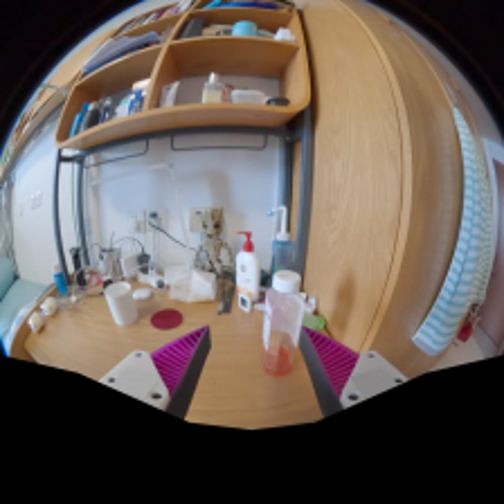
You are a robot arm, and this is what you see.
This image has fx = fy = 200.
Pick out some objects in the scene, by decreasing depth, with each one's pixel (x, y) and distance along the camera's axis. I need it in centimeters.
Groot figurine: [208, 255]; 60.4 cm
white pump bottle: [248, 268]; 50.4 cm
green object: [316, 322]; 43.7 cm
dark red round coaster: [165, 320]; 43.5 cm
white cup: [120, 300]; 36.8 cm
clear plastic bottle: [212, 93]; 34.2 cm
clear plastic bottle: [284, 307]; 26.5 cm

